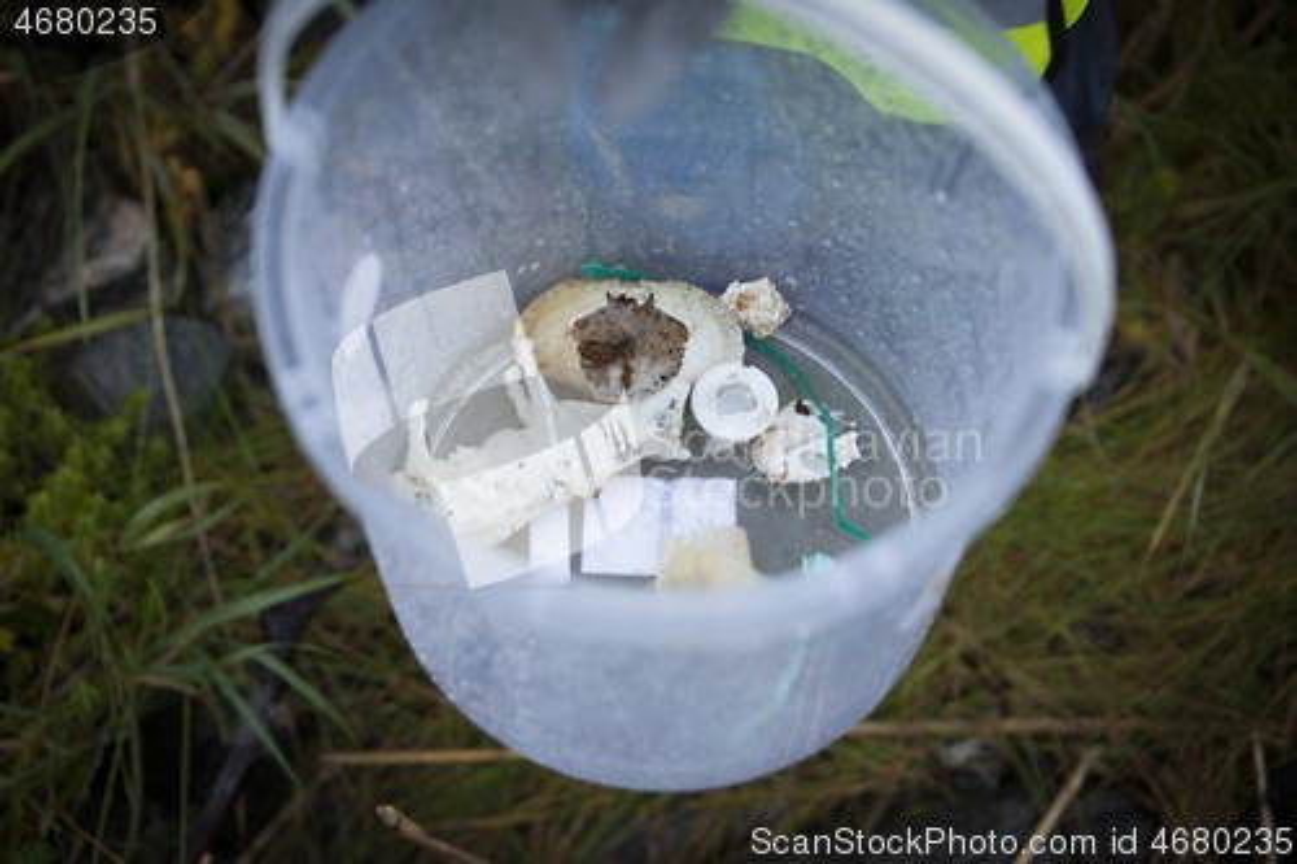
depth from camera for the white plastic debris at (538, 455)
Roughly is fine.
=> 34 cm
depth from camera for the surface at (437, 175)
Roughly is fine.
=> 34 cm
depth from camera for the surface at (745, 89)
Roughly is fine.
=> 35 cm
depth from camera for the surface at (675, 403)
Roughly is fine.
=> 37 cm
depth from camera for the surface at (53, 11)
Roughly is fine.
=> 42 cm
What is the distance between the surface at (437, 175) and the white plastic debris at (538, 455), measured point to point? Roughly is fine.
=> 10 cm
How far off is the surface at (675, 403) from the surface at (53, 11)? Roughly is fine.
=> 30 cm
